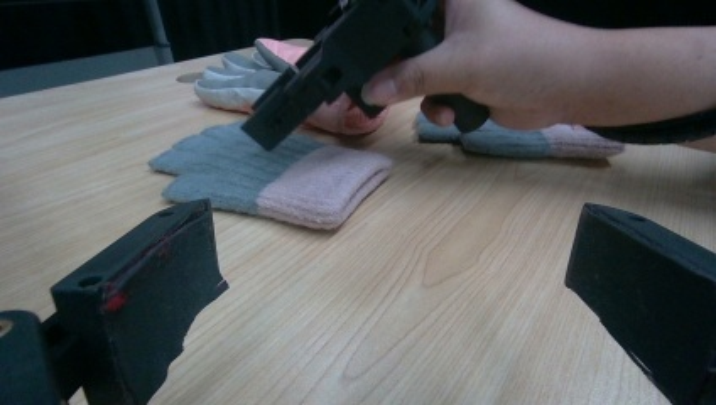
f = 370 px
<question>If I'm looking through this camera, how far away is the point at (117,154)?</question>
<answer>Approximately 28.0 cm.</answer>
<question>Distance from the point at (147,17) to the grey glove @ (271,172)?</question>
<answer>Looks like 161.9 cm.</answer>
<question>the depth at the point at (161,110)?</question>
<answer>About 35.6 cm.</answer>
